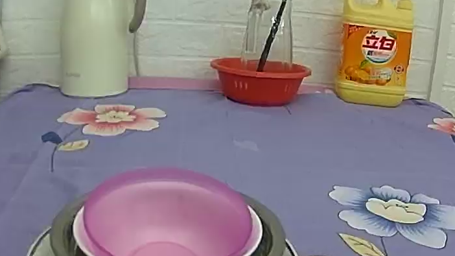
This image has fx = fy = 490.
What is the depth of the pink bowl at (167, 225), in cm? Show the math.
True size ≈ 11.3 cm
Edges: (72, 227), (260, 222)
Apparent size = √((260 - 72)² + (227 - 222)²) = 188 px
Distance = focal length · true size / apparent size = 490 · 11.3 / 188 = 29.5 cm
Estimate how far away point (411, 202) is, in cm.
49.7
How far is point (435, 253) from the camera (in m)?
0.40
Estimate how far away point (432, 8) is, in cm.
97.0
